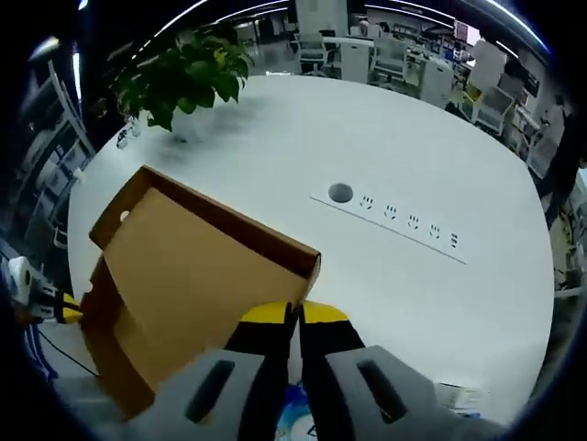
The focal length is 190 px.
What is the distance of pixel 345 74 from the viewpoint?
216.5 cm

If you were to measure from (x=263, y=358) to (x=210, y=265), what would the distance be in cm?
13.3

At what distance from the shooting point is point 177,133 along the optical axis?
470 millimetres

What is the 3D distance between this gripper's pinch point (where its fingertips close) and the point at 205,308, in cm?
9.7

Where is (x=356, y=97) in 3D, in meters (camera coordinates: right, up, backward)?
(0.202, 0.390, -0.521)

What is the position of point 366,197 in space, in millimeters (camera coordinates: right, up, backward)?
(118, 32, -301)

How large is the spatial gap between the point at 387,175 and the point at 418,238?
13.2 cm

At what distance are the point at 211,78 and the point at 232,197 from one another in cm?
29.3

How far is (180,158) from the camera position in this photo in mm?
438

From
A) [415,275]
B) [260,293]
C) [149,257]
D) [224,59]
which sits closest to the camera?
[260,293]

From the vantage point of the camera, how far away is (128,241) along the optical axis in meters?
0.200

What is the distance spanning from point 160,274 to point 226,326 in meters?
0.101

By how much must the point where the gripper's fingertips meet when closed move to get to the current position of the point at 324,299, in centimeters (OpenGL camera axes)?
(2.6, -4.7, -9.8)

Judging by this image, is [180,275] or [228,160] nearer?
[180,275]

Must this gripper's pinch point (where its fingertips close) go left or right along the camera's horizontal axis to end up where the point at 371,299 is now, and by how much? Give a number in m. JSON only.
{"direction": "right", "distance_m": 0.087}

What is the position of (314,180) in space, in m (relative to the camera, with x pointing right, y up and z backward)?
(0.034, 0.064, -0.333)

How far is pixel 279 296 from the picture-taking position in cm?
14.8

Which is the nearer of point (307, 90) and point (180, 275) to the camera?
point (180, 275)

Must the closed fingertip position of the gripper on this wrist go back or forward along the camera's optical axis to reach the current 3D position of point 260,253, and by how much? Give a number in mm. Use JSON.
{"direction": "forward", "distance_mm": 42}

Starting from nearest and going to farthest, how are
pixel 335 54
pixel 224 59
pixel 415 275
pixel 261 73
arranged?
pixel 415 275 → pixel 224 59 → pixel 335 54 → pixel 261 73

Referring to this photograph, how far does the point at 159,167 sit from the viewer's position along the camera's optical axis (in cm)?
43.7

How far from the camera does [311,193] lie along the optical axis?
31.8 centimetres

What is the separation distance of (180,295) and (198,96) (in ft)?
1.392

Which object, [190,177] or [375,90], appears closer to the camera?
[190,177]

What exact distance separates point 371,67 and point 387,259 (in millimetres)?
2847

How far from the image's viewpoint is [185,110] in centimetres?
33.6

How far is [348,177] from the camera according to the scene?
33.0 centimetres
